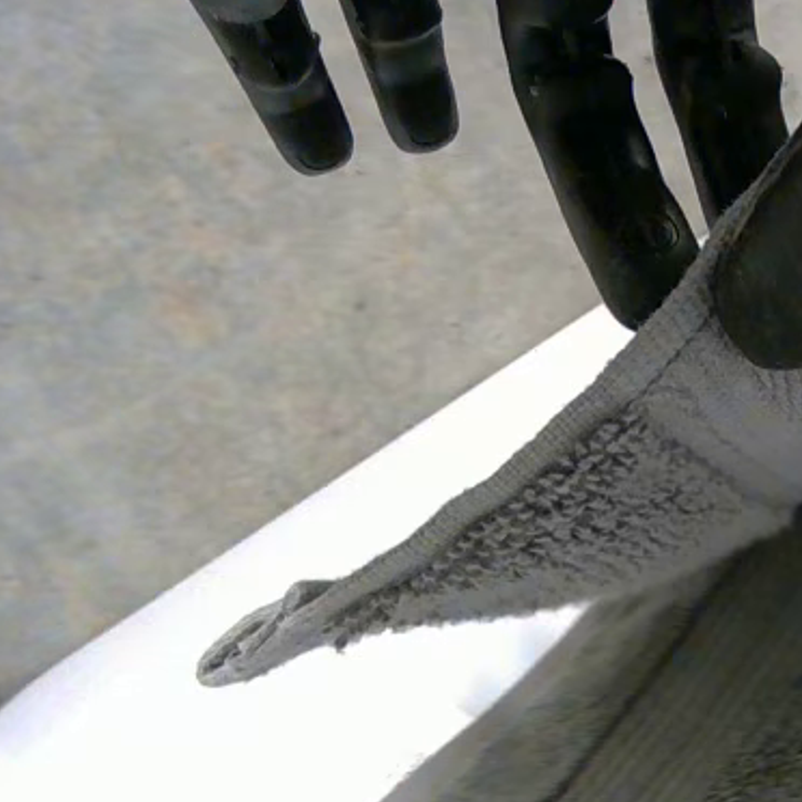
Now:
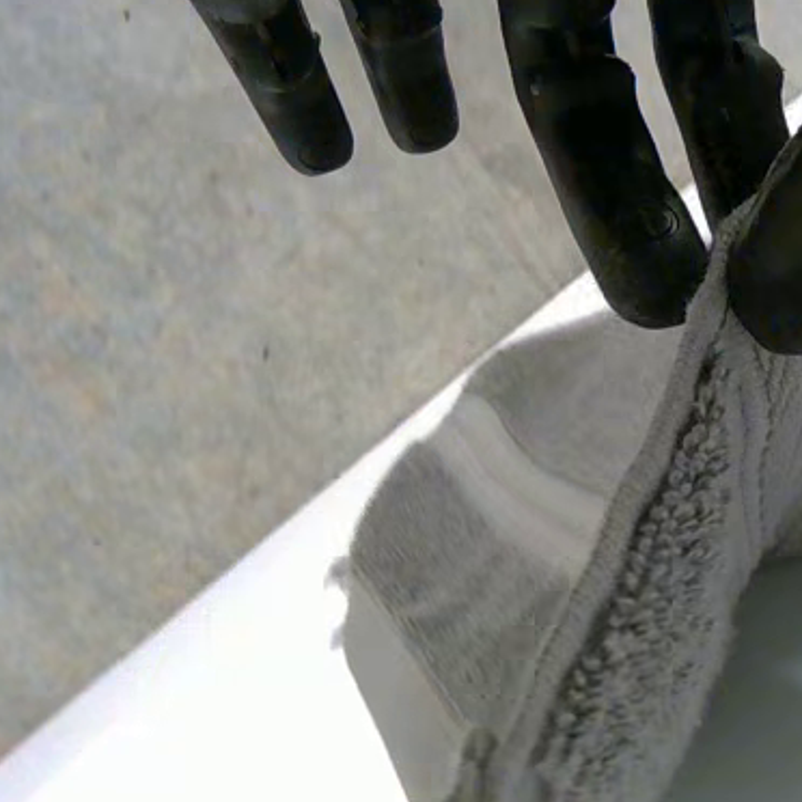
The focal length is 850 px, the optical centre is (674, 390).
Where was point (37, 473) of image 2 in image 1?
[151, 391]
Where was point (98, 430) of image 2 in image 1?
[205, 359]
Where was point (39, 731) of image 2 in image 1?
[130, 618]
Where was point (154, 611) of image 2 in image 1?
[236, 527]
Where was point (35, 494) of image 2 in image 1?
[147, 410]
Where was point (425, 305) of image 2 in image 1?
[512, 276]
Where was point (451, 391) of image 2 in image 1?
[525, 361]
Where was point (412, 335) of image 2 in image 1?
[496, 303]
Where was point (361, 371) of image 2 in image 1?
[444, 332]
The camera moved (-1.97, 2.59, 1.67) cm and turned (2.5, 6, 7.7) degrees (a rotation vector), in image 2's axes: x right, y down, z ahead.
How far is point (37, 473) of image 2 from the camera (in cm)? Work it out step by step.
Same point in image 1: (151, 391)
Lens distortion: too large to triangulate
Depth by eye ≈ 52.0 cm
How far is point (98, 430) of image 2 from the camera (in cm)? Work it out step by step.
Same point in image 1: (205, 359)
Lens distortion: small
Corrected for the turn = (205, 359) rotated by (-2.5, -6, -7.7) degrees = (84, 469)
Shift in y = 469 − 430 = 39 px
Pixels from centre = 469 − 390 = 79 px
Depth = (focal length × move down − pixels from centre × move ahead) ÷ shift = (850 × 2.59 − 79 × 1.67) ÷ 39 = (2201.5 − 131.93) ÷ 39 = 2069.57 ÷ 39 = 53.1 cm
